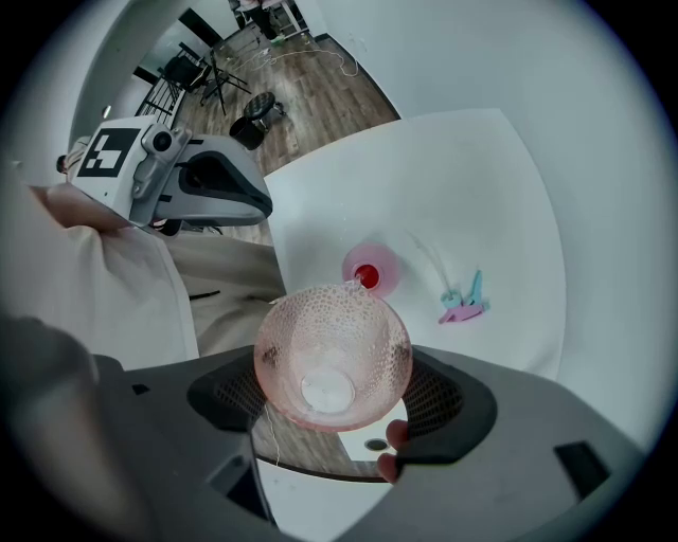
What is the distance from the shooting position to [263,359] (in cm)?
6.7

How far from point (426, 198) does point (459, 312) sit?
7.95 inches

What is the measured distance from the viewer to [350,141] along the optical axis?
0.28 metres

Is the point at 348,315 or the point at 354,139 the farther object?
the point at 354,139

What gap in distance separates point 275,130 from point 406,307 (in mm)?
1912

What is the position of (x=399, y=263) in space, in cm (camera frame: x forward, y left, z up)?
(26.1, -10.7, 1.1)

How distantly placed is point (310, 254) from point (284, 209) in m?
0.12

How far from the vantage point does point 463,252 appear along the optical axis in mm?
230

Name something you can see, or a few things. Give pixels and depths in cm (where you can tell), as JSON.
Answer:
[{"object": "container", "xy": [369, 269]}, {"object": "cup", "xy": [331, 348], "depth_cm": 7.4}]

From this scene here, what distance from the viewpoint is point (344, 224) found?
0.940ft

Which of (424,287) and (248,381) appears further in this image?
(424,287)

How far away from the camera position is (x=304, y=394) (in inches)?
2.77

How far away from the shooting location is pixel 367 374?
0.229 ft

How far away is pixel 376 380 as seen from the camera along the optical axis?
67 mm

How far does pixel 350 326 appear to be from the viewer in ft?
0.24

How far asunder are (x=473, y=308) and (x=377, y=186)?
0.882 feet

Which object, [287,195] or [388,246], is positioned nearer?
[388,246]

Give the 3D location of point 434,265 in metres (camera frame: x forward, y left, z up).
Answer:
(0.244, -0.164, 0.007)
